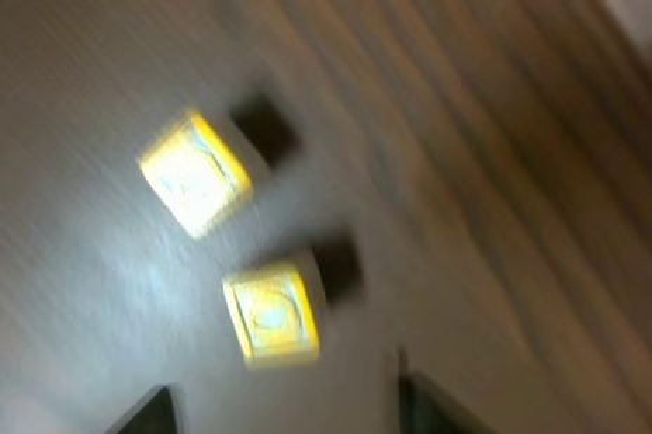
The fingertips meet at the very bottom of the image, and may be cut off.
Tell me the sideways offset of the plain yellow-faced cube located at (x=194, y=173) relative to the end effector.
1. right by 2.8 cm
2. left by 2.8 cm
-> 2.
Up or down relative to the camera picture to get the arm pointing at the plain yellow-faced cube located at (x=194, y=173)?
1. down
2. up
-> 2.
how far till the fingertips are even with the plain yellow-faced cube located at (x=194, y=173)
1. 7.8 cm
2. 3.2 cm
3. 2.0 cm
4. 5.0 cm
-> 1.
